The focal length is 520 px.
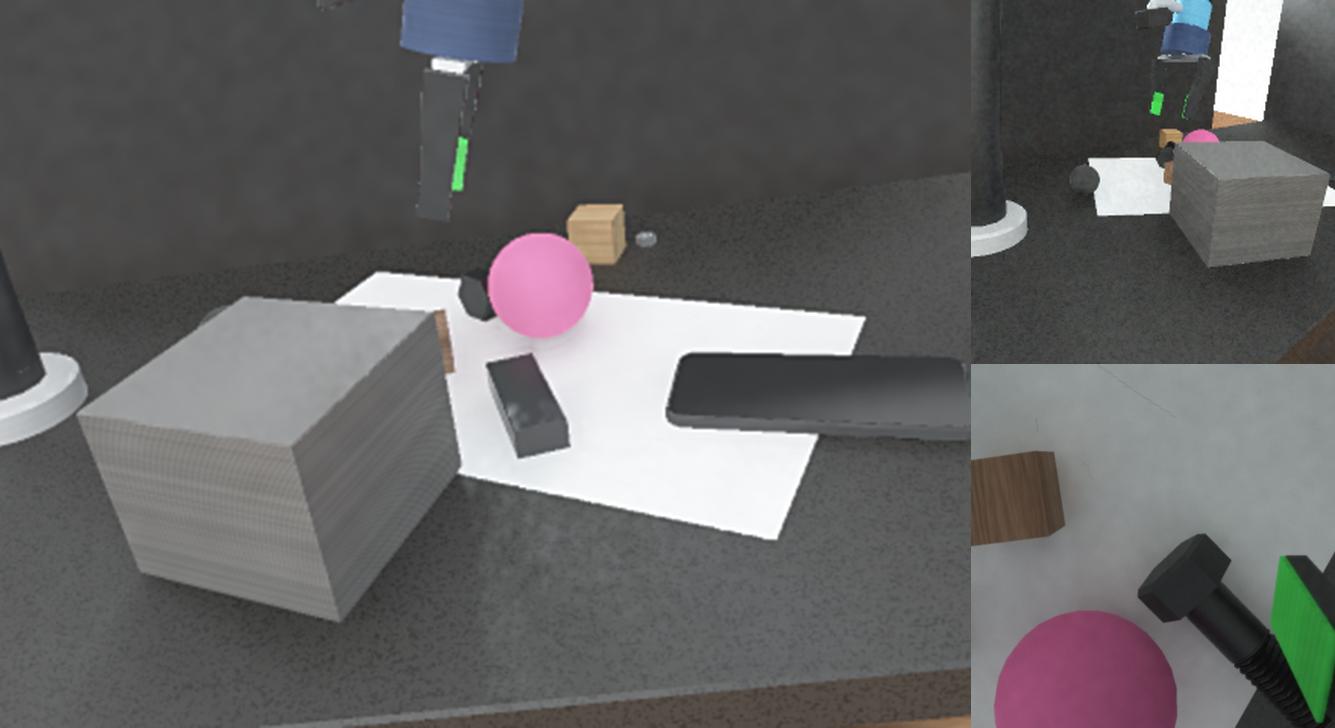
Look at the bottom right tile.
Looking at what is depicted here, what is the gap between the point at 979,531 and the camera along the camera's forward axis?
0.608ft

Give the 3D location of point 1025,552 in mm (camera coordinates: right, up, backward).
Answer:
(-54, -3, -217)

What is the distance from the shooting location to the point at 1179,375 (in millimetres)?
203

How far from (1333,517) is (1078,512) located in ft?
0.334

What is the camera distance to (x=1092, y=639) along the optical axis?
172 millimetres

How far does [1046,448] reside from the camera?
210 millimetres

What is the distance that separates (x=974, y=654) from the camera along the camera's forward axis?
226 millimetres

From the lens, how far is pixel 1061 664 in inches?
6.50

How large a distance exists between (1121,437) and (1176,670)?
0.329 feet

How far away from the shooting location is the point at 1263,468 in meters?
0.208

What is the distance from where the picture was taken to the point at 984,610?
22.2 centimetres

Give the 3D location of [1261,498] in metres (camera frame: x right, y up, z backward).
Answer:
(0.043, 0.019, -0.210)

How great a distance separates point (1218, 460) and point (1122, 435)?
0.129 feet

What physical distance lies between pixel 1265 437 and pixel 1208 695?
0.109m

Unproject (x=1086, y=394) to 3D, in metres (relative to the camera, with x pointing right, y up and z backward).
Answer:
(-0.027, 0.060, -0.206)

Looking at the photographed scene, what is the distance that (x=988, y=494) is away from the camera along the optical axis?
183 mm
